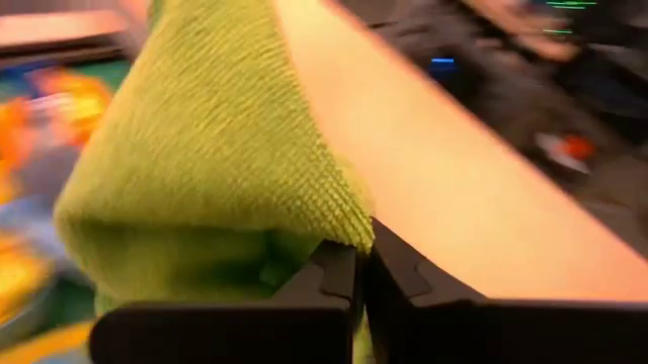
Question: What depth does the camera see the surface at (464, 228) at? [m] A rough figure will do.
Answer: around 0.79m

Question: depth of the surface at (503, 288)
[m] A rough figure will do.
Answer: around 0.72m

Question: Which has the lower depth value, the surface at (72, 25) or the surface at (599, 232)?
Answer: the surface at (72, 25)

